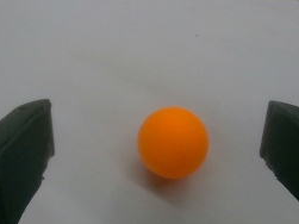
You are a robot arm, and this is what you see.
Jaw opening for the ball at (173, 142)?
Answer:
~40 millimetres
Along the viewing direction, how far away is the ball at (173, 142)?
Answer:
~140 millimetres
